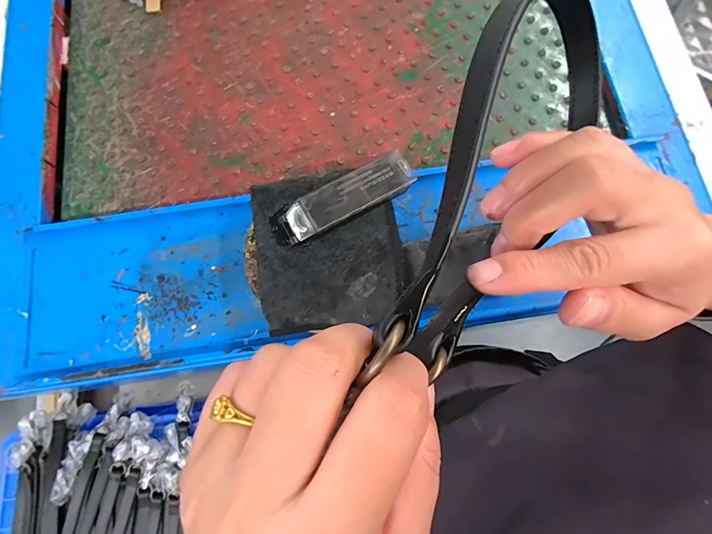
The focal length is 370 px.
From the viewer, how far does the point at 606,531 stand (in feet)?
0.501

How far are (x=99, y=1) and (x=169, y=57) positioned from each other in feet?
0.567

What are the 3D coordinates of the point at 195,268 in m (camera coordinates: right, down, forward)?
(-0.204, 0.002, 0.471)

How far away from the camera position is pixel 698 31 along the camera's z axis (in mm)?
987

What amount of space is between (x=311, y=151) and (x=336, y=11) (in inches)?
9.82

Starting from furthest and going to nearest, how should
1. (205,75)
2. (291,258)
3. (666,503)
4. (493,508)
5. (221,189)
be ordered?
1. (205,75)
2. (221,189)
3. (291,258)
4. (493,508)
5. (666,503)

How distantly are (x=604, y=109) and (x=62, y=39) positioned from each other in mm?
843

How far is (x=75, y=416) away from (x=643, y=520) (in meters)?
0.730

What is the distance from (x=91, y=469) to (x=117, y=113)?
542mm

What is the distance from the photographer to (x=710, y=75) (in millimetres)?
943

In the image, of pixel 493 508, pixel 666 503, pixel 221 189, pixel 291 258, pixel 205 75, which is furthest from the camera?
pixel 205 75

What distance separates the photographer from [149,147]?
0.536 metres

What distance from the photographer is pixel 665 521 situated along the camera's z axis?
5.78 inches

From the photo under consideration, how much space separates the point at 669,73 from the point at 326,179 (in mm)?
524

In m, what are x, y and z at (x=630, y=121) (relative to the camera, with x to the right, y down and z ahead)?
(0.381, -0.202, 0.513)

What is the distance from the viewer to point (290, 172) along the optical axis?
0.519 m

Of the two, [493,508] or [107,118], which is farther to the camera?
[107,118]

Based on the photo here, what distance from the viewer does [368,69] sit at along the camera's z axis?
55.8cm

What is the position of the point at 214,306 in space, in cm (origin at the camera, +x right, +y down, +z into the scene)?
(-17.5, 4.8, 45.7)

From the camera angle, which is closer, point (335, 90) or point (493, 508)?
point (493, 508)

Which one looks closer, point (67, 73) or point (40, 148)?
point (40, 148)

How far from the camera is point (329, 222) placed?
1.276 feet

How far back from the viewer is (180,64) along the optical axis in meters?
0.572
